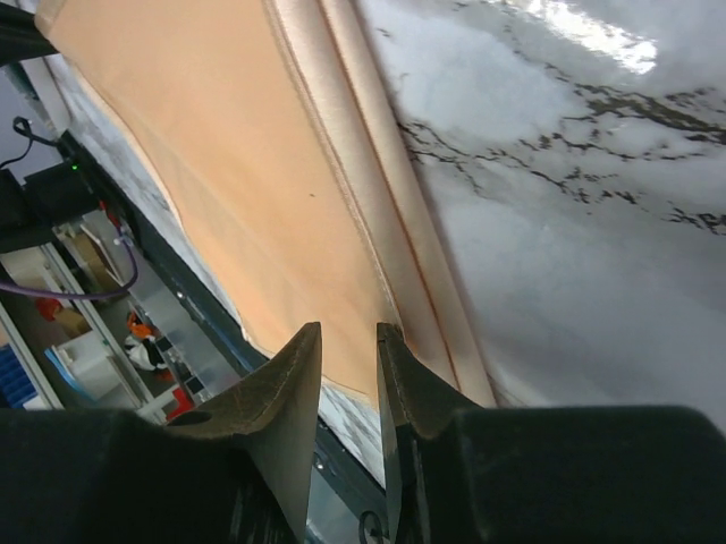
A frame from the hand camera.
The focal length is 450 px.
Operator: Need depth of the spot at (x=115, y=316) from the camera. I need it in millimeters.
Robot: 2312 mm.
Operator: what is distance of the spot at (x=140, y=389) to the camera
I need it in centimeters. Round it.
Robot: 206 cm.
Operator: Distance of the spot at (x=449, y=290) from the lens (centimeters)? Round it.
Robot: 13 cm.
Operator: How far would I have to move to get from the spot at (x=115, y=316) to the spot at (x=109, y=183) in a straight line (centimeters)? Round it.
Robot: 212 cm.
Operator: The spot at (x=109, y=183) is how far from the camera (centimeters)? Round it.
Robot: 49 cm.
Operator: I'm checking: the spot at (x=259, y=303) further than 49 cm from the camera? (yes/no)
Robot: No.
